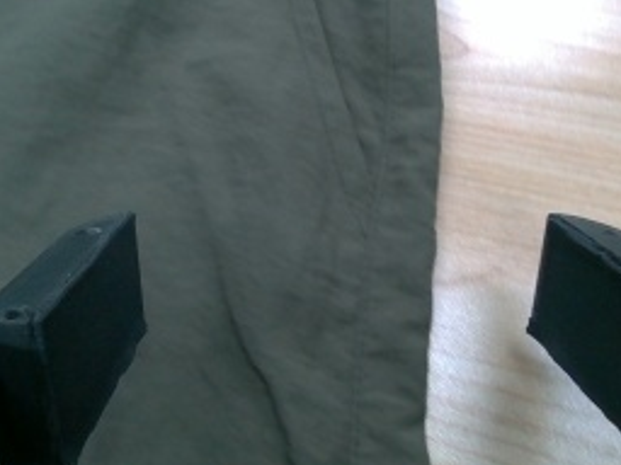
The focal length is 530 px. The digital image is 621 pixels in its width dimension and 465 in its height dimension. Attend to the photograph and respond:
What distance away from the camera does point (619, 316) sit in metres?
0.074

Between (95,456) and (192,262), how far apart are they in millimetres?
44

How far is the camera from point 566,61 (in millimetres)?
140

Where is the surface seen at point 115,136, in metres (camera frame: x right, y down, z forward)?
(-0.051, -0.025, 0.134)

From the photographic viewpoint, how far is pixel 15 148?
0.421ft

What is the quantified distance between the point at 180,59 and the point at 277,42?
0.027m

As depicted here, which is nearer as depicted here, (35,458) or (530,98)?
(35,458)

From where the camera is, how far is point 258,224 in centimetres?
12.2

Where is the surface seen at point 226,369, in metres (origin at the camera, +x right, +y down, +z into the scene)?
(-0.018, 0.029, 0.111)

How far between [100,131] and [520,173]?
0.348ft

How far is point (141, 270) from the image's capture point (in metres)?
0.121

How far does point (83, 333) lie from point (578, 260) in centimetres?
7.3

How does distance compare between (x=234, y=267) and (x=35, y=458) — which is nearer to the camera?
(x=35, y=458)

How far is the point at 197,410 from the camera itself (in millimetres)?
108

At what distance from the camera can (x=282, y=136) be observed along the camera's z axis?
0.425 ft

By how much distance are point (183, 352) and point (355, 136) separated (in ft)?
0.211

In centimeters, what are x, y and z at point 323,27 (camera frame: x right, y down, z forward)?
(0.4, -5.7, 14.4)

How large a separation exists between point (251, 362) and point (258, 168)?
46 mm

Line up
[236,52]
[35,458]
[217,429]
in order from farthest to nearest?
[236,52]
[217,429]
[35,458]

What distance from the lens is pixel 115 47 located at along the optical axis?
0.140m

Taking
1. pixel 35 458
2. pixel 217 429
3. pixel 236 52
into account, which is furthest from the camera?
pixel 236 52

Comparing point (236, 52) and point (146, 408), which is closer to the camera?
point (146, 408)

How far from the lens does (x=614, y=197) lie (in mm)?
124
